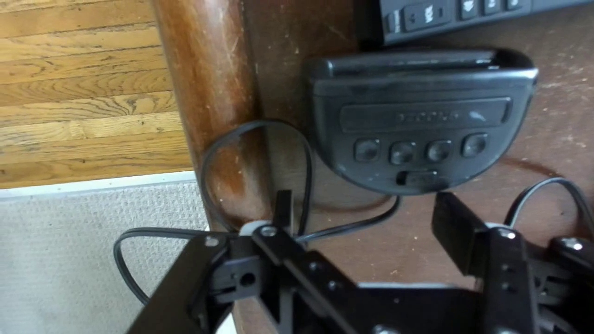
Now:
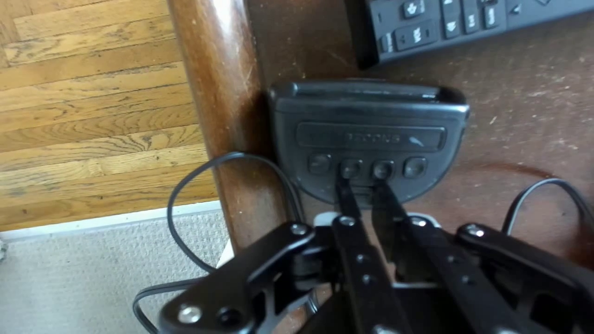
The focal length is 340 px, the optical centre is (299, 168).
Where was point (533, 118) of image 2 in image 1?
[544, 112]
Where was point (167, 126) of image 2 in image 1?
[153, 90]
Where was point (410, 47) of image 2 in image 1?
[420, 27]
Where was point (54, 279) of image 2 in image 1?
[36, 241]
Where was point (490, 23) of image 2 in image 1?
[512, 4]
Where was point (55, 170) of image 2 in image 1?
[34, 130]
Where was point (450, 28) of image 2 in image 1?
[467, 8]
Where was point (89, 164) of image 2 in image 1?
[70, 126]
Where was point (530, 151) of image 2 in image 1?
[536, 147]
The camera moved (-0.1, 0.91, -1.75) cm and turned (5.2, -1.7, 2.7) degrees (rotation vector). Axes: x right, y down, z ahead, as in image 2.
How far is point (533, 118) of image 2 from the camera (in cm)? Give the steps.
Same point in image 1: (544, 112)
Lens distortion: small
Without the rotation = (544, 112) rotated by (-5.2, 1.7, -2.7) degrees = (554, 131)
Parallax in x = 554 - 533 = 21 px
Pixels from centre = 554 - 299 = 255 px
Depth = (focal length * move right - pixels from centre * move ahead) / parallax = (340 * (-0.1) - 255 * (-1.75)) / 21 = (-34 - (-446.25)) / 21 = 412.25 / 21 = 19.6 cm
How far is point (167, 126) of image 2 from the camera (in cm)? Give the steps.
Same point in image 1: (153, 90)
Lens distortion: small
Without the rotation = (153, 90) rotated by (-5.2, 1.7, -2.7) degrees = (164, 129)
Parallax in x = 164 - 167 = -3 px, too small to triangulate
Depth ~ 89.1 cm
